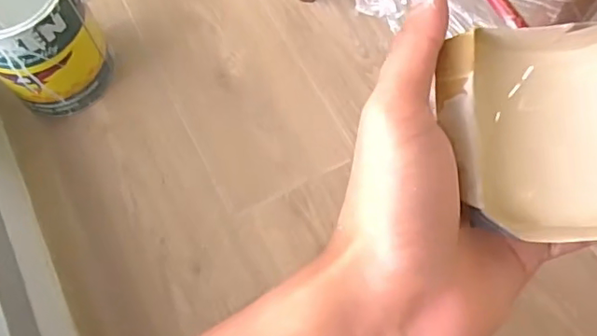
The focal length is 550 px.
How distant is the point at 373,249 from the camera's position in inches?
7.43

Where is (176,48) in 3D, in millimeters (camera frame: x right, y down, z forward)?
(-198, -194, 873)

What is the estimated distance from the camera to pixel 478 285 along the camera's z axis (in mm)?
212

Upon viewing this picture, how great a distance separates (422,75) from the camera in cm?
20.5

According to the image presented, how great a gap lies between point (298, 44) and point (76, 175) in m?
0.394

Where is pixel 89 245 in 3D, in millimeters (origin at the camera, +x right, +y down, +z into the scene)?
(-293, 107, 753)

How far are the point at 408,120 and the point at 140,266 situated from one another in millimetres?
617

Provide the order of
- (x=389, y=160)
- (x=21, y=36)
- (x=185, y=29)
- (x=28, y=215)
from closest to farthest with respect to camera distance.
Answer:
(x=389, y=160), (x=21, y=36), (x=28, y=215), (x=185, y=29)

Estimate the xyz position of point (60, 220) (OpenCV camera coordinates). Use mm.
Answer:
(-342, 75, 772)

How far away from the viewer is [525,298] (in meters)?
0.711

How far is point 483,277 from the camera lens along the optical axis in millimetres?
216

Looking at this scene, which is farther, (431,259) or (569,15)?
(569,15)

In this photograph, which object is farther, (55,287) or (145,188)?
(145,188)

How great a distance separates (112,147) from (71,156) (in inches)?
2.50

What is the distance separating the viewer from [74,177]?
80.3 cm

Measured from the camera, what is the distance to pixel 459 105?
0.217 meters

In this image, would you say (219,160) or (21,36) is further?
(219,160)

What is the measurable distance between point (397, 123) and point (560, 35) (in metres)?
0.088

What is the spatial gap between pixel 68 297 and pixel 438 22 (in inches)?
26.02

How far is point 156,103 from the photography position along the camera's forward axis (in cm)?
83.4

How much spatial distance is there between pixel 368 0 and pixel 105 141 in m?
0.444

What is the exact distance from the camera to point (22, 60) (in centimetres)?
68.9

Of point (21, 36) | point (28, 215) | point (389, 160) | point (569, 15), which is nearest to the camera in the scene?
point (389, 160)
